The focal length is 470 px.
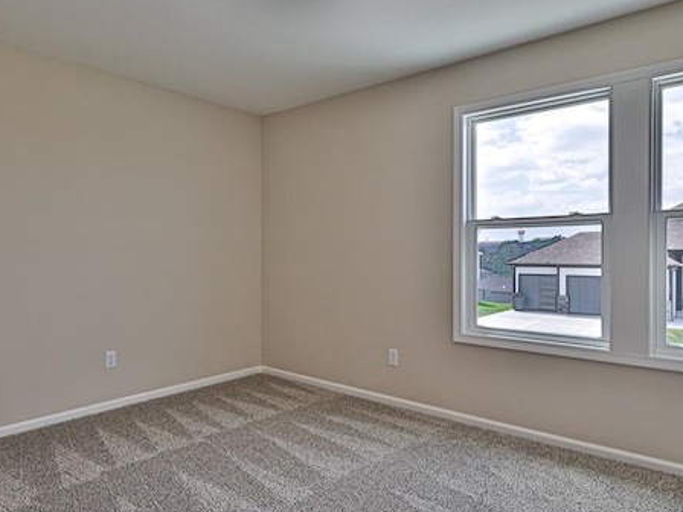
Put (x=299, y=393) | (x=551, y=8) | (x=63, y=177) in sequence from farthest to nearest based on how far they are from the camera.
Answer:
(x=299, y=393)
(x=63, y=177)
(x=551, y=8)

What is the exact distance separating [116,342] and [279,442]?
5.04 feet

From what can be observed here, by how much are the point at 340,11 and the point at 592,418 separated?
2.77 m

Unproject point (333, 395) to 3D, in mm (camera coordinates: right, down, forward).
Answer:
(-75, 1157, 3895)

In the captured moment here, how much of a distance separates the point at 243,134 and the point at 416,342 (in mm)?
2504

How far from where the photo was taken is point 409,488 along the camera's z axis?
7.88 feet

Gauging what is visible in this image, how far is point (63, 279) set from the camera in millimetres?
3204

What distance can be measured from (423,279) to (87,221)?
8.18ft

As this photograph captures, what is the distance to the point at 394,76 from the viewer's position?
3606 millimetres

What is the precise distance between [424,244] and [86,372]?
2.65m

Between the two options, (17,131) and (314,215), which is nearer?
(17,131)

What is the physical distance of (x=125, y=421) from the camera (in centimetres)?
321

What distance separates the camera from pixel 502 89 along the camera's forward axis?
319 cm

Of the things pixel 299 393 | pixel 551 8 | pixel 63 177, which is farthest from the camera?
pixel 299 393

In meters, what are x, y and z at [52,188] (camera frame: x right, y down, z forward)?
(-1.98, -0.46, 3.14)

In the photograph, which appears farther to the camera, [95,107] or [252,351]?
[252,351]

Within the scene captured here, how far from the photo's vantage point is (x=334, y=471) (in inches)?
101

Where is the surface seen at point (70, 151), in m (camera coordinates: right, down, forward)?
(-1.91, -0.73, 3.23)

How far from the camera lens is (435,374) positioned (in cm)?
348

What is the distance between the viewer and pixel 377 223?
3800mm

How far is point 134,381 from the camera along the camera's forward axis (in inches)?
142

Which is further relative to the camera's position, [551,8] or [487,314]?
[487,314]

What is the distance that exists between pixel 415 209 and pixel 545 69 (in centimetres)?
123
